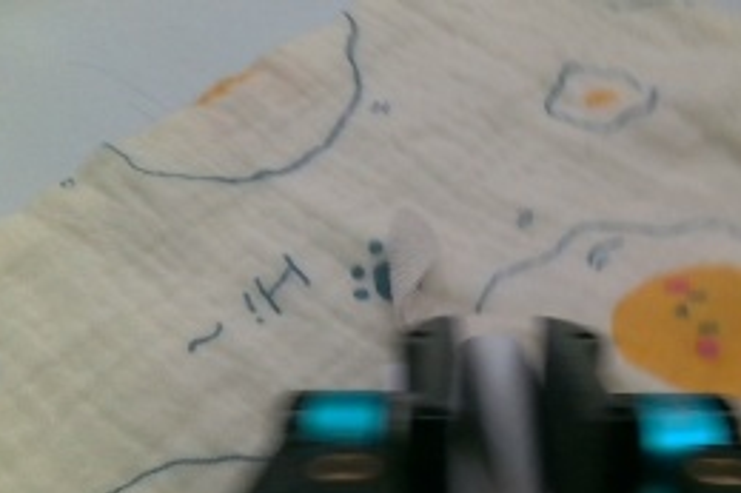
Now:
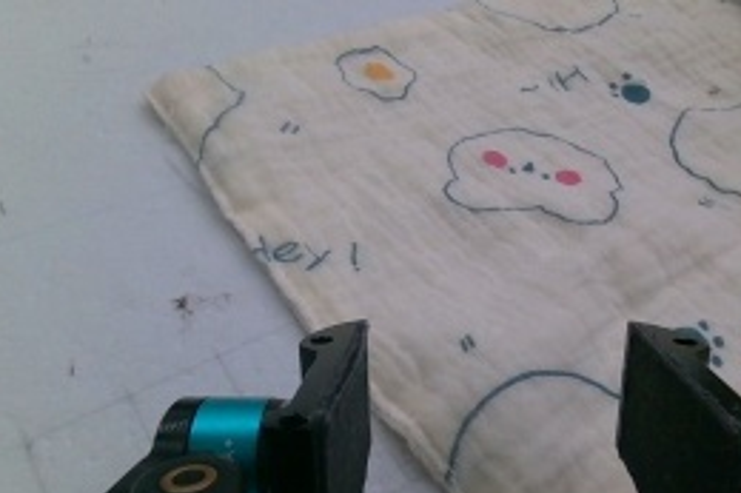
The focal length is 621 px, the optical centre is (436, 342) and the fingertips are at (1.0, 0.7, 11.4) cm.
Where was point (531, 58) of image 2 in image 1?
[215, 255]
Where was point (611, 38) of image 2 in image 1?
[346, 171]
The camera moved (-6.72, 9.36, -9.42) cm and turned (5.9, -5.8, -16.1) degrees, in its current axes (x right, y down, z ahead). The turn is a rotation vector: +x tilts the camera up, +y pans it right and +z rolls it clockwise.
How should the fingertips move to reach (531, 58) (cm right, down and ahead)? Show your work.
Same point in image 1: (215, 255)
Lens distortion: small
With the camera's turn undone = (215, 255) rotated by (-5.9, 5.8, 16.1) degrees = (308, 273)
Disparity in x = 308 - 531 = -223 px
Pixels from centre = 308 - 436 = -128 px
Depth = (focal length × move right - pixels from centre × move ahead) / disparity = (621 × (-6.72) - (-128) × (-9.42)) / (-223) = (-4173.12 - 1205.76) / (-223) = -5378.88 / (-223) = 24.1 cm
Right of the camera = (x - centre x) × depth / focal length = (531 - 436) × 24.1 / 621 = 3.7 cm
Down from the camera = (y - centre y) × depth / focal length = (58 - 342) × 24.1 / 621 = -11.0 cm
Offset = (right, down, depth) - fingertips = (3.7, -11.0, 24.1) - (1.0, 0.7, 11.4) = (2.7, -11.7, 12.7) cm
If I closed now, would that point be between the fingertips? no
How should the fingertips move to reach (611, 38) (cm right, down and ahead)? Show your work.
Same point in image 1: (346, 171)
Lens distortion: small
With the camera's turn undone = (346, 171) rotated by (-5.9, 5.8, 16.1) degrees = (451, 229)
Disparity in y = 229 - 38 = 191 px
Pixels from centre = 229 - 342 = -113 px
Depth = (focal length × move down - pixels from centre × move ahead) / disparity = (621 × 9.36 - (-113) × (-9.42)) / 191 = (5812.56 - 1064.46) / 191 = 4748.1 / 191 = 24.9 cm
Right of the camera = (x - centre x) × depth / focal length = (611 - 436) × 24.9 / 621 = 7.0 cm
Down from the camera = (y - centre y) × depth / focal length = (38 - 342) × 24.9 / 621 = -12.2 cm
Offset = (right, down, depth) - fingertips = (7.0, -12.2, 24.9) - (1.0, 0.7, 11.4) = (6.0, -12.9, 13.5) cm
If I closed now, would that point be between the fingertips? no
